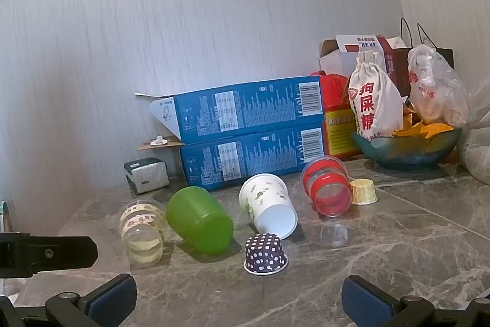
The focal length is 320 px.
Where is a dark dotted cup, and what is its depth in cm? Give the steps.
Pixel: (265, 254)
Edges: (265, 232), (265, 275)
Size in pixels = 275 - 232 = 43 px
Actual size: about 4.7 cm
Depth = focal length * actual size / size in pixels = 320 * 4.7 / 43 = 35.0 cm
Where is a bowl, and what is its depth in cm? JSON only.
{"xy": [404, 147], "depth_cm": 51.4}
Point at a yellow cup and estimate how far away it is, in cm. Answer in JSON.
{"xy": [363, 191], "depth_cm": 45.0}
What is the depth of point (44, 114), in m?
0.741
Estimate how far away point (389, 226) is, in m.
0.374
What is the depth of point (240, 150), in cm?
64.2
